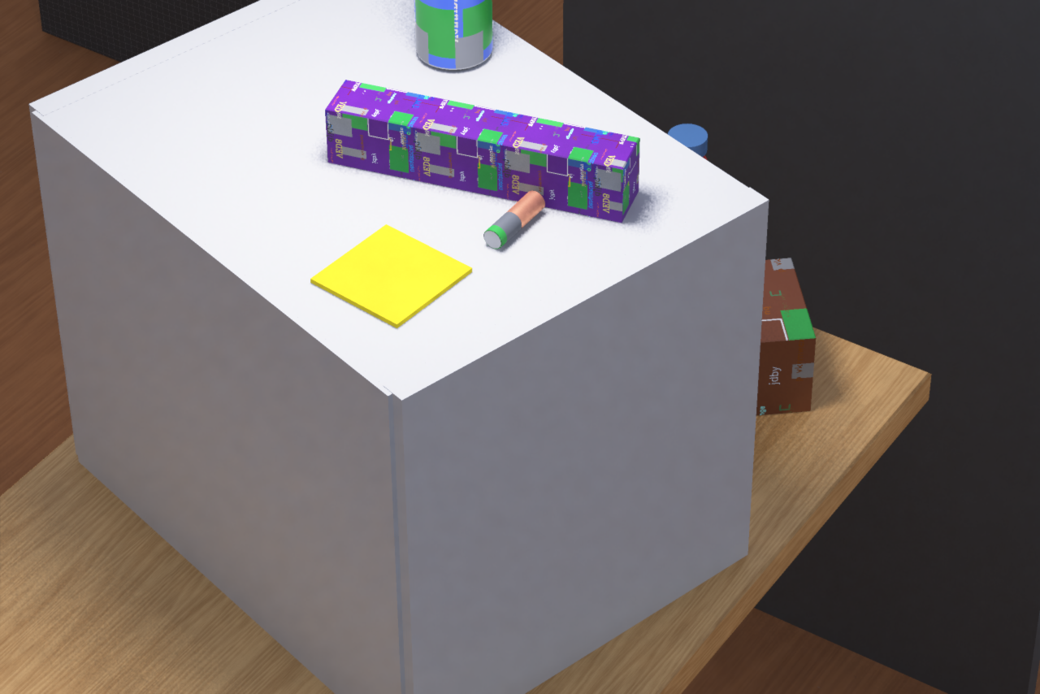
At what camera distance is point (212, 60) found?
206.6 centimetres

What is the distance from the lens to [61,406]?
3259 mm

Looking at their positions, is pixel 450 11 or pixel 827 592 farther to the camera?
pixel 827 592

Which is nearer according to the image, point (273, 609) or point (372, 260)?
point (372, 260)

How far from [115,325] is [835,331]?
88.1 cm

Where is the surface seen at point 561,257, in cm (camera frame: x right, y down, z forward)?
(2.6, -5.7, 189.5)

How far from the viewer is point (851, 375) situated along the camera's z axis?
2294 millimetres

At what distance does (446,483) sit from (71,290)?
1.243ft

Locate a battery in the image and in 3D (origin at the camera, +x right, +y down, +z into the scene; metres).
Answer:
(513, 219), at (-0.004, -0.081, 1.904)

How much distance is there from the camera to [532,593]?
198.5 centimetres

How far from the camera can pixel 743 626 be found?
299.6 centimetres

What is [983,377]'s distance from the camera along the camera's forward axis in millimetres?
2666

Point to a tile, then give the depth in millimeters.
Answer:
[391,275], 1876 millimeters

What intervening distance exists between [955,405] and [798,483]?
541 mm

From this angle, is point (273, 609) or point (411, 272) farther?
point (273, 609)

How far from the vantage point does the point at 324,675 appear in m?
2.041

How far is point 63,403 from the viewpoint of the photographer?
3.263 m

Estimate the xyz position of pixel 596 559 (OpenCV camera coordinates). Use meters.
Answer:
(0.052, 0.143, 2.015)

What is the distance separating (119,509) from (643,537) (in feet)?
1.319
